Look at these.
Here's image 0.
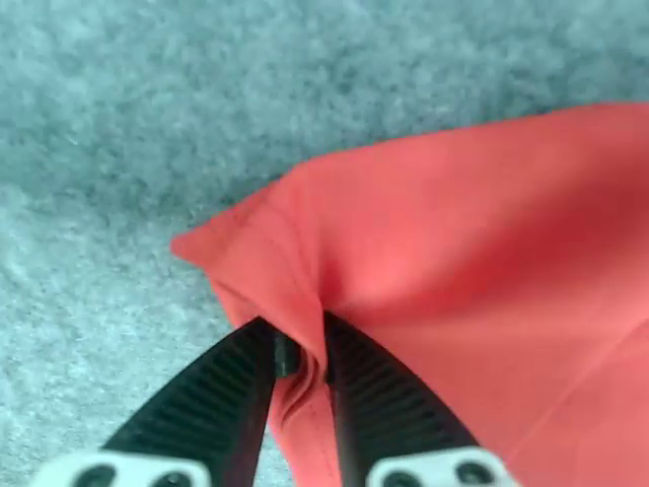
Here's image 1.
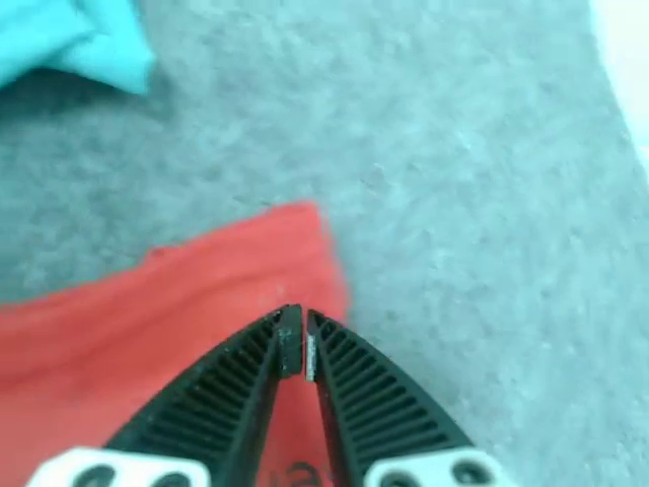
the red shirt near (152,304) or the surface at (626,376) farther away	The surface at (626,376).
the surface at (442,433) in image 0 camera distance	3.3 inches.
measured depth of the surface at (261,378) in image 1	4.0 inches.
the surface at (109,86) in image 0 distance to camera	3.6 inches.
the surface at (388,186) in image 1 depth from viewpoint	7.6 inches.
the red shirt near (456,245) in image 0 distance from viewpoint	3.9 inches.
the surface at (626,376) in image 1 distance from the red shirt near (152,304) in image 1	9.0 inches.
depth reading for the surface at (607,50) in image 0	3.2 inches.
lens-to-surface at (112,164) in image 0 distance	4.0 inches.
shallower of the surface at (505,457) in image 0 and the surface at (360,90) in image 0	The surface at (360,90) in image 0.
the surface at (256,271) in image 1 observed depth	6.1 inches.
